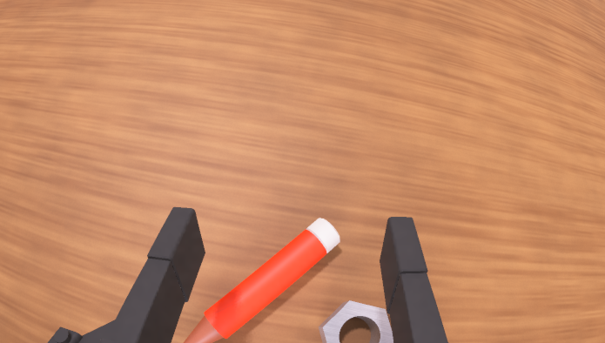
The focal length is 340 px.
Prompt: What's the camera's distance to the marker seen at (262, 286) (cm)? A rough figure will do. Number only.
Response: 16

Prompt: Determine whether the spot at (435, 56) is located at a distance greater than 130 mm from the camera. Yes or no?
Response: Yes

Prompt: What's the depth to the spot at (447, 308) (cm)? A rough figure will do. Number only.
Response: 17

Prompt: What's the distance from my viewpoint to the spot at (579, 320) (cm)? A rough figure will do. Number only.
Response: 17

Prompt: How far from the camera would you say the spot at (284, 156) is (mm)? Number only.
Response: 205

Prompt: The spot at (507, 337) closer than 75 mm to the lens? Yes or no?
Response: No

